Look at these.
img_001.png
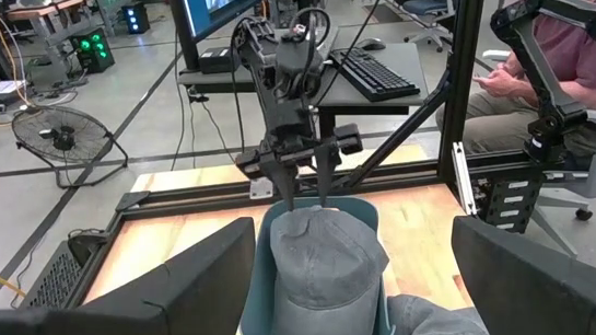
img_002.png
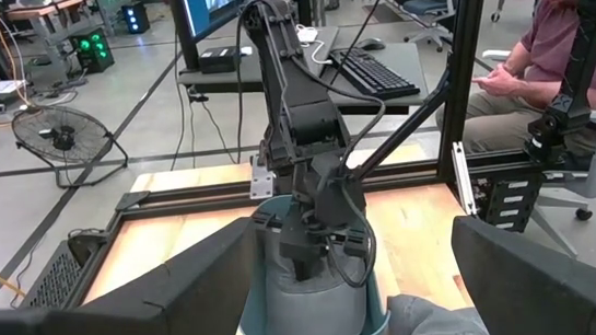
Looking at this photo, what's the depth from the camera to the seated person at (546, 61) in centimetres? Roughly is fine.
It's 127 centimeters away.

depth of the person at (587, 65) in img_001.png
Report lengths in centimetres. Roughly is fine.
109 centimeters or so.

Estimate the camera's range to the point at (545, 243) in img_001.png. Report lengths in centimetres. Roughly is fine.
Its depth is about 165 centimeters.

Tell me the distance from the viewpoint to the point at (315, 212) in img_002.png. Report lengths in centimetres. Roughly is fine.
About 41 centimeters.

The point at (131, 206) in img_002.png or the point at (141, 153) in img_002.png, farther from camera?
Farther: the point at (141, 153) in img_002.png

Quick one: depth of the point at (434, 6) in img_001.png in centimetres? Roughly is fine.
Roughly 408 centimeters.

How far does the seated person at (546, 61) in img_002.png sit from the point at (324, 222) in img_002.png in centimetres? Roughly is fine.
Around 133 centimeters.

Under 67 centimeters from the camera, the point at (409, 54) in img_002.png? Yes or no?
No.

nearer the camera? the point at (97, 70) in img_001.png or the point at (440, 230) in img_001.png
The point at (440, 230) in img_001.png is the nearer one.

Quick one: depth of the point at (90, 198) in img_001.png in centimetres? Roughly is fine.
Estimated at 245 centimeters.

